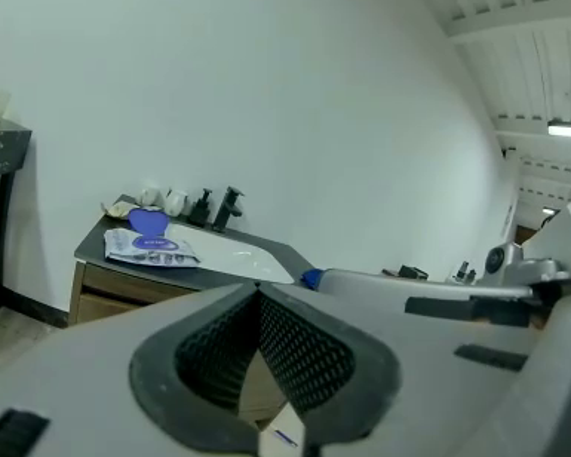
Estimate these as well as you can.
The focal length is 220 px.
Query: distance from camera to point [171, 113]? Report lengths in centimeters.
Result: The depth is 67.9 centimeters.
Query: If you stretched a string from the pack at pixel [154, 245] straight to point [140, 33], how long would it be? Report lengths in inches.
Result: Approximately 30.5 inches.
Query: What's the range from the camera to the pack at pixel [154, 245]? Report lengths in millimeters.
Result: Its depth is about 452 millimeters.
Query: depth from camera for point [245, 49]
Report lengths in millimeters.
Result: Approximately 706 millimeters.
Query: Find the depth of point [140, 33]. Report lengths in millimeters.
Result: 504 millimeters, roughly.
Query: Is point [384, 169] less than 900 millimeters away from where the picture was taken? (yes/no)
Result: no
